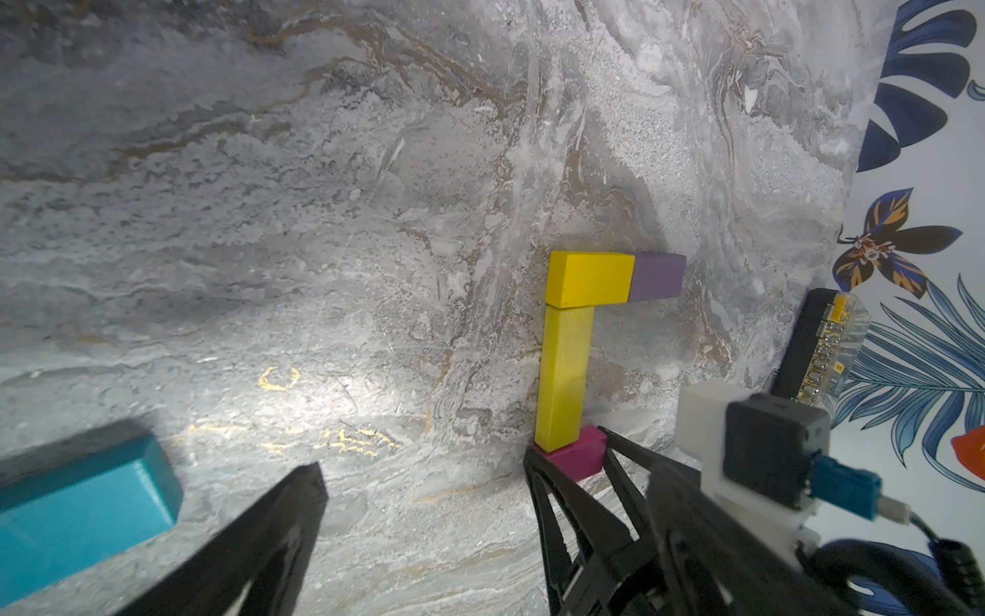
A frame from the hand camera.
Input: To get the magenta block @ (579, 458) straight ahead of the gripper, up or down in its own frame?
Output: Move down.
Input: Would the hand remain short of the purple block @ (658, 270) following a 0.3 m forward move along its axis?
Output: no
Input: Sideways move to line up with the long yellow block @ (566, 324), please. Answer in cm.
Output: I'd say 4.8 cm to the right.
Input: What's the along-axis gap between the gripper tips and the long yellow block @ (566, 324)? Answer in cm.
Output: I'd say 11.1 cm.
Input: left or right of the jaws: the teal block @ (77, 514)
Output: For the teal block @ (77, 514), it's left.
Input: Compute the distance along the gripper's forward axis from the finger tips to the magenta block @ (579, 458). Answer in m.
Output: Still 0.100 m.
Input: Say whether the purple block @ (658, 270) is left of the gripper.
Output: no
